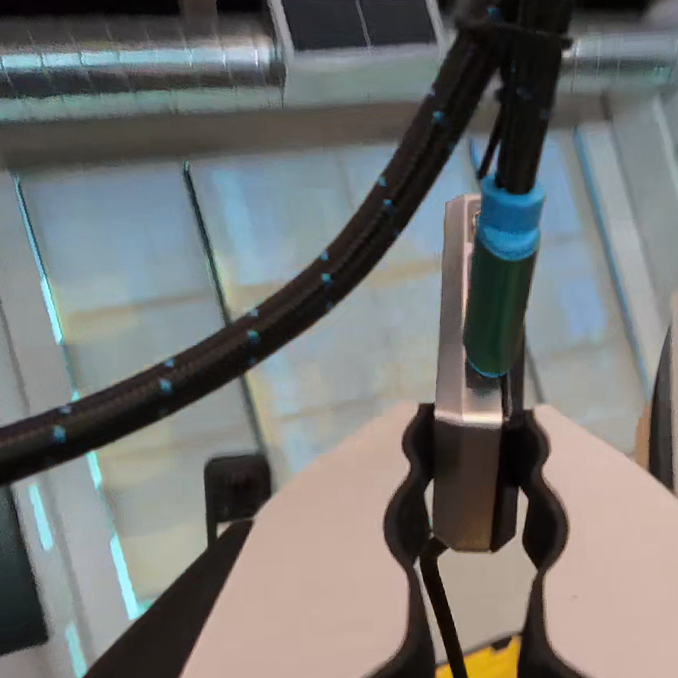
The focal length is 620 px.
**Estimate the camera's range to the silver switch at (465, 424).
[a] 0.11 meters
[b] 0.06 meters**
[a]

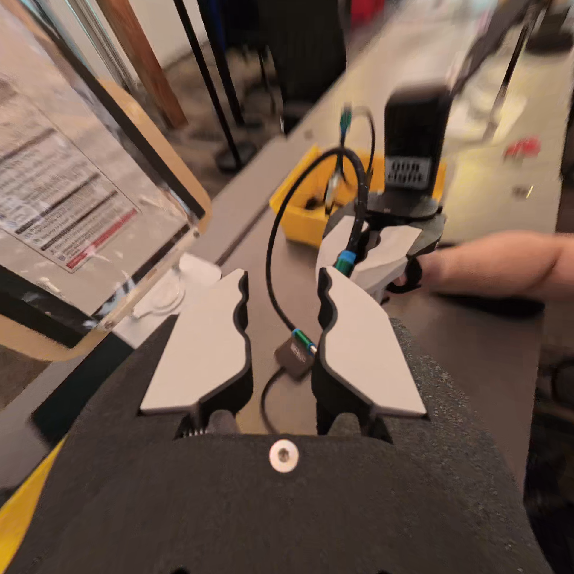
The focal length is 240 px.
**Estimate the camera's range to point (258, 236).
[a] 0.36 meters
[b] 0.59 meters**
[b]

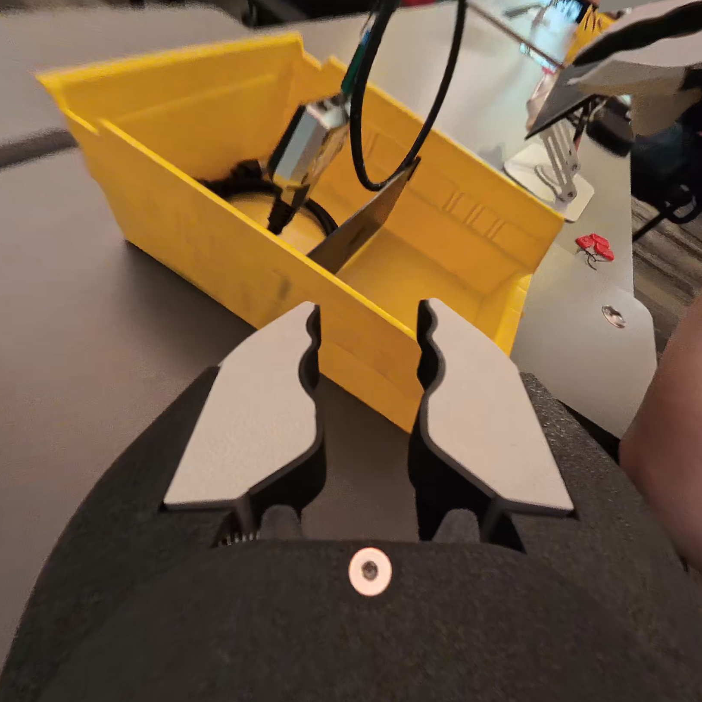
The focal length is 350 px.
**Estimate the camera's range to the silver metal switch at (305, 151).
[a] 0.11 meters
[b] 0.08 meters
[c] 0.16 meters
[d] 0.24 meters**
[c]

